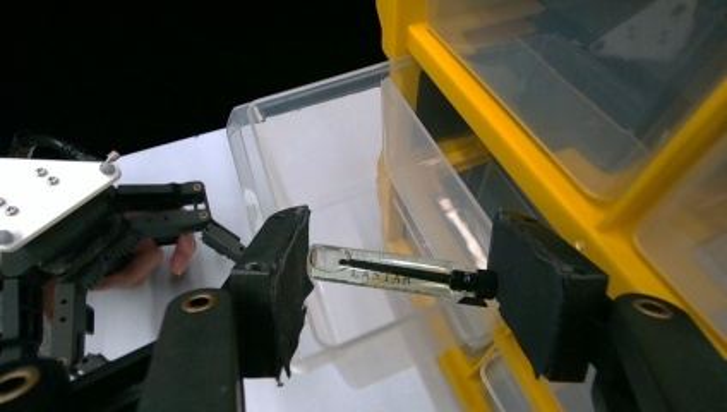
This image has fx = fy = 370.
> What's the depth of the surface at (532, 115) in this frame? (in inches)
4.7 in
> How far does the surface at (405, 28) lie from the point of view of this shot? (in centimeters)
16.7 cm
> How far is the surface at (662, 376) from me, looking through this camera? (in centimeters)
5.0 cm
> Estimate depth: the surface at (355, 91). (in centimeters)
18.9 cm
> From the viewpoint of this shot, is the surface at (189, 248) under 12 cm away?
nope
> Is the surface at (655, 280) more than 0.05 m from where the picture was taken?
yep
